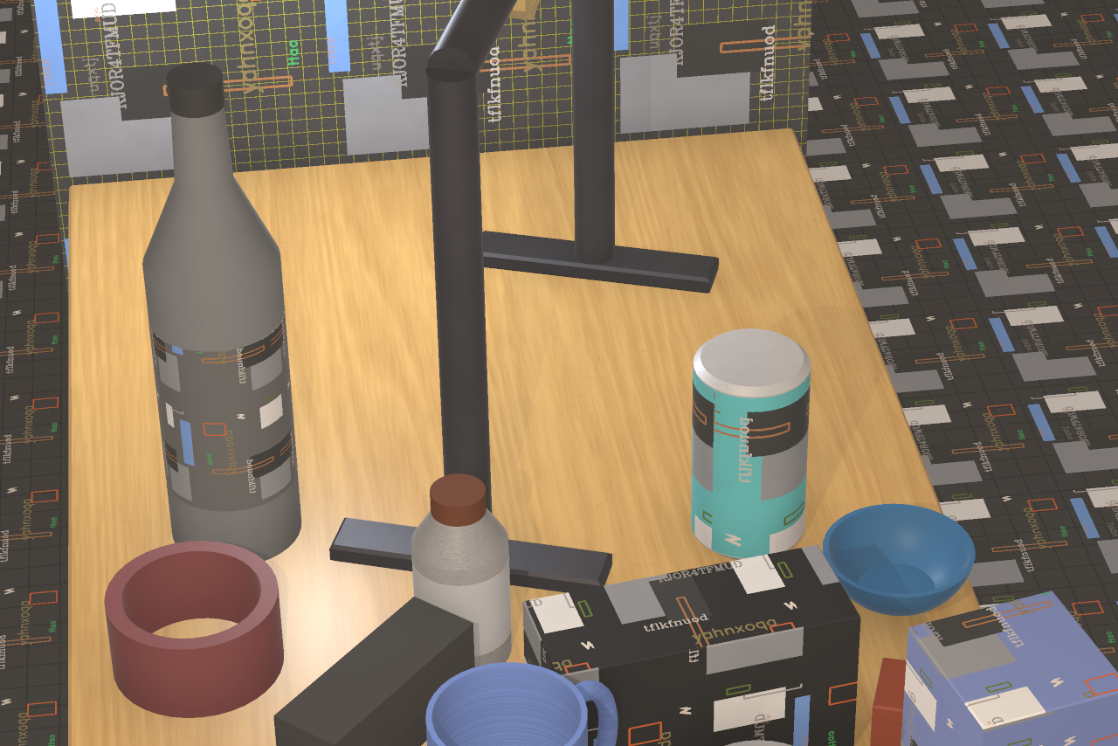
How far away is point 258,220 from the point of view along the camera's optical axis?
1.667 metres

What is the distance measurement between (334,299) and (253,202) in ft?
0.453

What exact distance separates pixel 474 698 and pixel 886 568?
0.322 metres

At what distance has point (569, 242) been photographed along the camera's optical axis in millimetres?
2015

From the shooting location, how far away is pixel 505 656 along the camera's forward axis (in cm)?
167.7

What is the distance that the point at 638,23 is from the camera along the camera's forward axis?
6.871 ft

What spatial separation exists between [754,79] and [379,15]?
10.63 inches

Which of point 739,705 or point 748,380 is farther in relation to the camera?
point 748,380

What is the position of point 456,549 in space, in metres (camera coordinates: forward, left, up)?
(1.625, 0.055, -0.095)

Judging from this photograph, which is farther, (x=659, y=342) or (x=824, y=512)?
(x=659, y=342)

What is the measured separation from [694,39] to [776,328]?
0.261m

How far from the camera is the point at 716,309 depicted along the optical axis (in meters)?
1.967

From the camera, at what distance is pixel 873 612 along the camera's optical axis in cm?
171.0

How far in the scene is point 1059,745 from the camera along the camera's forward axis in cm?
135.9

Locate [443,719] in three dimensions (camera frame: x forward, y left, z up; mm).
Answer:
(1504, 57, -171)

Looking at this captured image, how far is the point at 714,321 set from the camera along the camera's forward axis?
1.956 m

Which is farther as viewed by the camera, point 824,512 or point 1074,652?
point 824,512
